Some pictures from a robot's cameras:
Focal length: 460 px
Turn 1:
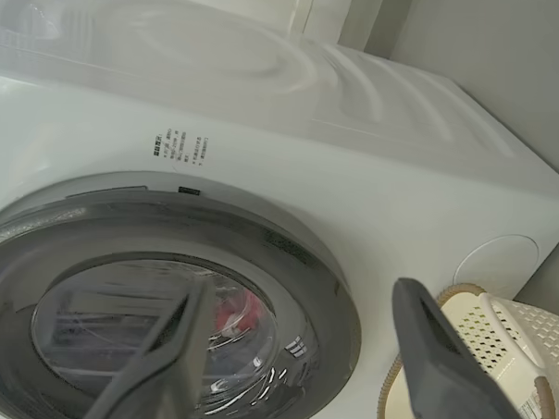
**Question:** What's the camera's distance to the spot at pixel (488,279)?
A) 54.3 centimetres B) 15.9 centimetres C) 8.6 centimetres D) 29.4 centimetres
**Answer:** A

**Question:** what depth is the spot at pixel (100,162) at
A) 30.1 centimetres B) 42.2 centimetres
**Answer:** B

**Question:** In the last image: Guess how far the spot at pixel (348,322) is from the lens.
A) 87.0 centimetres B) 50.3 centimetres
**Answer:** B

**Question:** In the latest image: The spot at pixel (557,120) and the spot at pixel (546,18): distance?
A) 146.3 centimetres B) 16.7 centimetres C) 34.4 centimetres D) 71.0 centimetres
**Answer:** B

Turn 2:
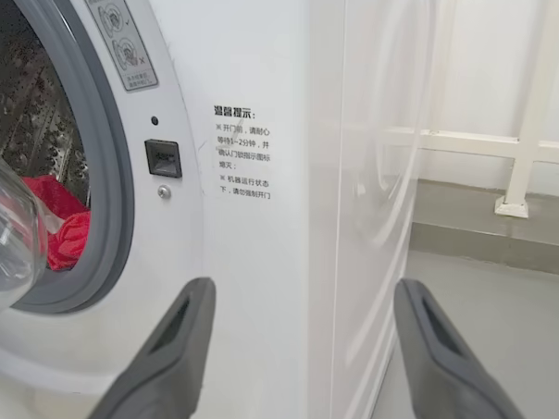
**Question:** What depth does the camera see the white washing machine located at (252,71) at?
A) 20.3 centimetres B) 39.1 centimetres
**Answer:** A

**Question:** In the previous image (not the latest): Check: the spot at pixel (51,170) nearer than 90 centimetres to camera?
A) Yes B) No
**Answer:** A

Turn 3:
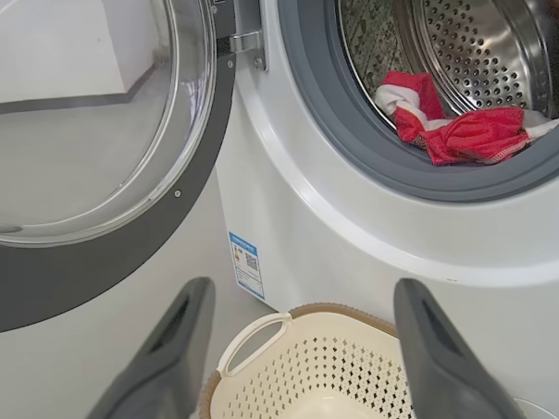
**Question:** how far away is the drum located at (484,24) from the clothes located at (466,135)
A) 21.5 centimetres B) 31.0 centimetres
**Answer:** B

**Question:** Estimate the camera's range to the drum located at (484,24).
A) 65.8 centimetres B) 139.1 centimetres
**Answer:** A

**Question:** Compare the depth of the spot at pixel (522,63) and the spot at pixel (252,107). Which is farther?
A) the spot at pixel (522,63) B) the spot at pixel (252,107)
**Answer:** A

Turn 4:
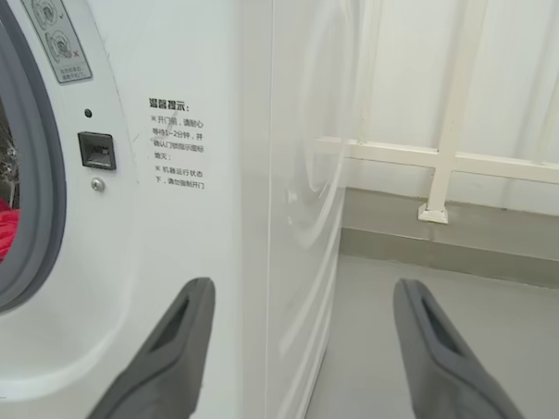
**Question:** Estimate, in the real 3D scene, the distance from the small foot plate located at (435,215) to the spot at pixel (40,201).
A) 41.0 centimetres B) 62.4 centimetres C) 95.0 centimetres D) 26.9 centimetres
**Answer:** C

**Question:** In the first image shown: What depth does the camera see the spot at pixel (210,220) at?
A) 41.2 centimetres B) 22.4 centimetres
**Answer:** A

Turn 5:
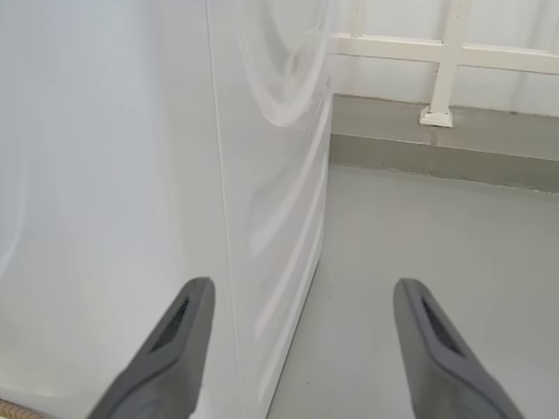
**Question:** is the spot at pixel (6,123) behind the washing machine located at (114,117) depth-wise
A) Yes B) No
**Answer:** A

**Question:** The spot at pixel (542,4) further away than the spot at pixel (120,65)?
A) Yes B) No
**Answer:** A

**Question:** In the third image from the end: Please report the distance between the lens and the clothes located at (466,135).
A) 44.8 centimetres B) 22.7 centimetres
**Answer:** A

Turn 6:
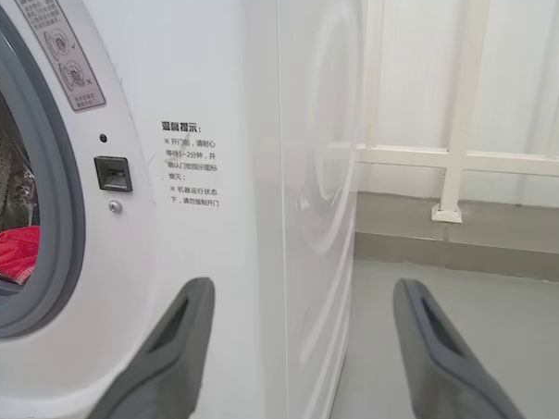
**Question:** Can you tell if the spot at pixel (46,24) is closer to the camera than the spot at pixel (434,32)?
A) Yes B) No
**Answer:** A

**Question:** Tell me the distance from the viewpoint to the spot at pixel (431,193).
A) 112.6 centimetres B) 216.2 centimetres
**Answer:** A

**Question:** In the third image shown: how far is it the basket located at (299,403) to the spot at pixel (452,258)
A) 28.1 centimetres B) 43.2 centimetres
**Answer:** A

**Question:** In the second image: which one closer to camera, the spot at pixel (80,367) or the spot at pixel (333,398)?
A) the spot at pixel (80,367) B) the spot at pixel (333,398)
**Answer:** B

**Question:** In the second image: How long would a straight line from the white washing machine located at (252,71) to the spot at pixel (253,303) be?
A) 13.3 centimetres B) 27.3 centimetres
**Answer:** A

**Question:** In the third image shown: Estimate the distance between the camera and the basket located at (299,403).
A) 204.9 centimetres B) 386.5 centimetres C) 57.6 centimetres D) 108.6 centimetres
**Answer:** C

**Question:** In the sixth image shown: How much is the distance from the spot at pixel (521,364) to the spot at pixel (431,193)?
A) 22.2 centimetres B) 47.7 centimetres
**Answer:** B

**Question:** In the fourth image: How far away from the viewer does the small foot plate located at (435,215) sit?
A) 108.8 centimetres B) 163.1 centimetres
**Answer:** A

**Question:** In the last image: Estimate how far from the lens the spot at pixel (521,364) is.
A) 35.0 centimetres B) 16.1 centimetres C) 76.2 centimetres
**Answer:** C

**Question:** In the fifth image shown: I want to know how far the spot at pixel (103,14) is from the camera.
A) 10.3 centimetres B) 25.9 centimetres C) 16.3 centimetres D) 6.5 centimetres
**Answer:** C

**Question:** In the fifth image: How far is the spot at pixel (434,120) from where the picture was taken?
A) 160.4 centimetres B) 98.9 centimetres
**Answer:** B

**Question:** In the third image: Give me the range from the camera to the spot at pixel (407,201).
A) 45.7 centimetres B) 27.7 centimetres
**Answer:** A

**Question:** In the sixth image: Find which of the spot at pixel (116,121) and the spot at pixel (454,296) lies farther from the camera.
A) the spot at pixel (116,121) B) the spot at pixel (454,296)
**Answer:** B

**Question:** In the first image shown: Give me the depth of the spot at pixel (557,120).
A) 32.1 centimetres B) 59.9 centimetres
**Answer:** B

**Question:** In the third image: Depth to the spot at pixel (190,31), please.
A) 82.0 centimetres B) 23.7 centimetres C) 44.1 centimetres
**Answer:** C

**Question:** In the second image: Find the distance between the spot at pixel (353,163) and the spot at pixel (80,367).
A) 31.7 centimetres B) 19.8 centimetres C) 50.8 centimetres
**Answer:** A

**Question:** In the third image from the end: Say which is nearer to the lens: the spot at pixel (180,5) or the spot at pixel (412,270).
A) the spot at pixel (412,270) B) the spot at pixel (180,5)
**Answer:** B

